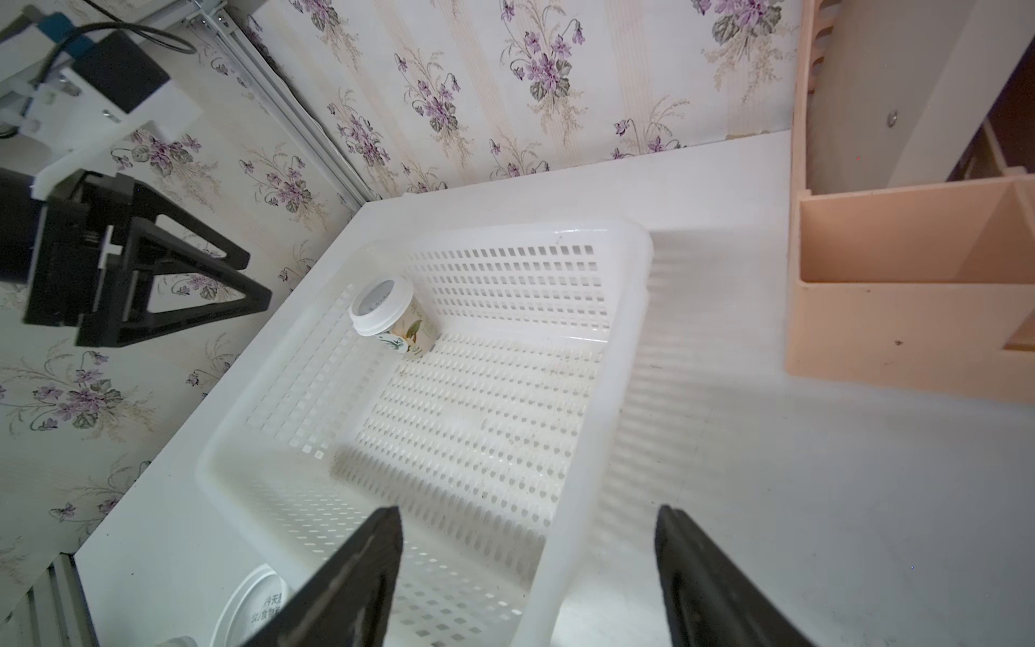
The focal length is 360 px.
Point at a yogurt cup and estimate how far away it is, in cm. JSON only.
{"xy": [386, 313], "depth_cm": 37.6}
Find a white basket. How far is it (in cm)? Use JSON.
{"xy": [469, 434], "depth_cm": 33.7}
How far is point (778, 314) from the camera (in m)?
0.28
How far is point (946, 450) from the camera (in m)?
0.20
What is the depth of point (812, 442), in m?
0.23
